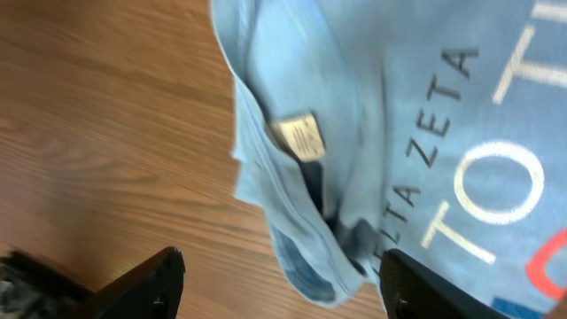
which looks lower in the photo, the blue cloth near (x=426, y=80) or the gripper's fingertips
the gripper's fingertips
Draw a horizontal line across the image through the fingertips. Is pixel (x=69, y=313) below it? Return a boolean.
true
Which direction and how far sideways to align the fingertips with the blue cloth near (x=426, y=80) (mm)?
69 mm to the right
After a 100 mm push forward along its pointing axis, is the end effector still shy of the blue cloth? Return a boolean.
false
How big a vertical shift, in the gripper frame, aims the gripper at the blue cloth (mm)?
48 mm up
